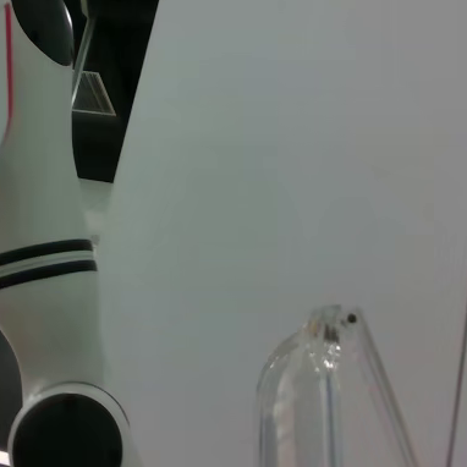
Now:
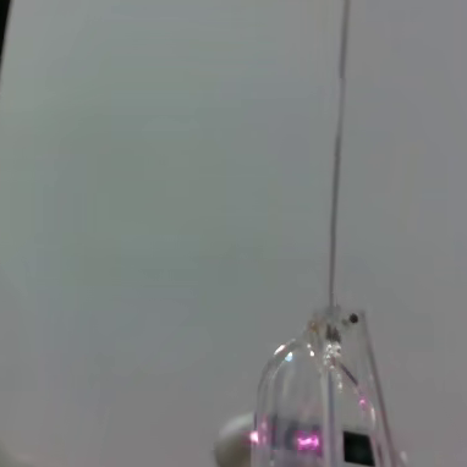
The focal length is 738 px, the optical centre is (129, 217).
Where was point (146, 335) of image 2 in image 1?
[258, 371]
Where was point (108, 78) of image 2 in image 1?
[242, 108]
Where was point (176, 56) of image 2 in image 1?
[314, 90]
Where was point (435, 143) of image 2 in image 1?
out of view
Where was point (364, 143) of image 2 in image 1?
out of view
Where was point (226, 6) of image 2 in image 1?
[372, 43]
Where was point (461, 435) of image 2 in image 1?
out of view
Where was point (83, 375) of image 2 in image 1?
[190, 403]
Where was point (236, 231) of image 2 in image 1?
[363, 275]
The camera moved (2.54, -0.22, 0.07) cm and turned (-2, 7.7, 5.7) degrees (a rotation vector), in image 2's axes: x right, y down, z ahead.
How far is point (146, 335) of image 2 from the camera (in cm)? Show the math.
Match in image 1: (258, 371)
Lens distortion: small
Without the rotation = (258, 371) rotated by (2, -7.7, -5.7) degrees = (170, 334)
Parallax in x = 170 - 146 = 24 px
Pixels from centre = 170 - 129 = 41 px
Depth = (focal length * move right - pixels from centre * move ahead) / parallax = (738 * 2.54 - 41 * 0.07) / 24 = (1874.52 - 2.87) / 24 = 1871.65 / 24 = 78.0 cm
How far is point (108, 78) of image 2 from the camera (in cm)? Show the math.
Match in image 1: (242, 108)
Lens distortion: small
Without the rotation = (242, 108) rotated by (2, -7.7, -5.7) degrees = (130, 77)
Parallax in x = 130 - 108 = 22 px
Pixels from centre = 130 - 129 = 1 px
Depth = (focal length * move right - pixels from centre * move ahead) / parallax = (738 * 2.54 - 1 * 0.07) / 22 = (1874.52 - 0.07) / 22 = 1874.45 / 22 = 85.2 cm
